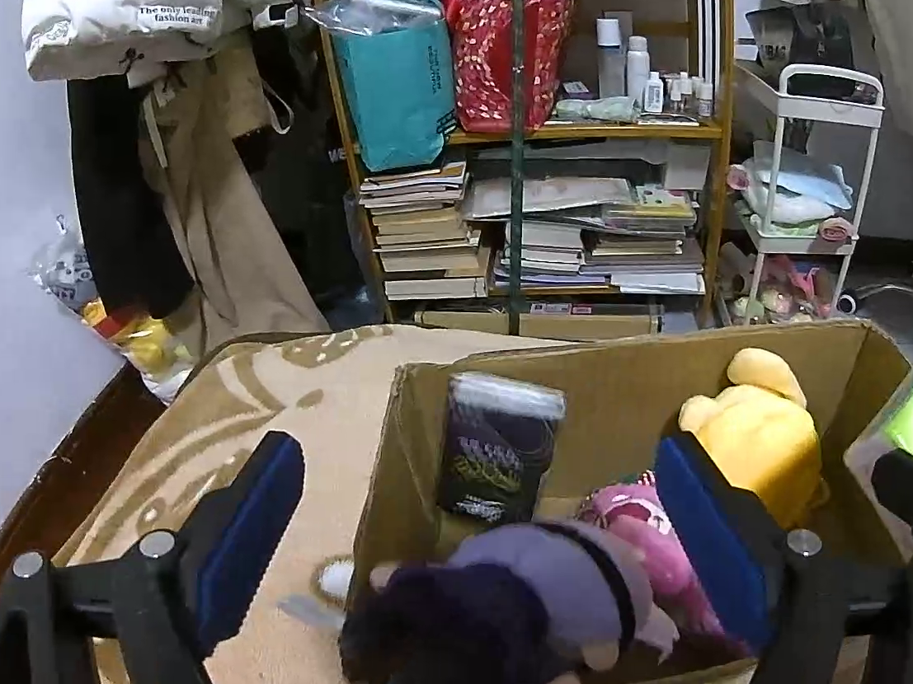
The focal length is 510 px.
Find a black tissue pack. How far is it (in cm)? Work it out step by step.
Location: (498, 452)
Endpoints: (443, 444), (552, 457)
Span in the image = √((552 − 443)² + (457 − 444)²) = 110 px
Actual span ≈ 4.7 cm
Depth = focal length × actual span / span in the image = 510 × 4.7 / 110 = 21.8 cm
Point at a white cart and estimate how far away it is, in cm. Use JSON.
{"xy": [810, 208], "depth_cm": 68.7}
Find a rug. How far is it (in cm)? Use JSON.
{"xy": [290, 670], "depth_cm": 19.3}
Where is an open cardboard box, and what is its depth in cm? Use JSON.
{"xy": [406, 464], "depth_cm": 20.8}
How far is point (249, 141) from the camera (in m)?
0.878
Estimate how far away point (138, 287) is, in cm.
77.3
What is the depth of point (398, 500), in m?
0.190
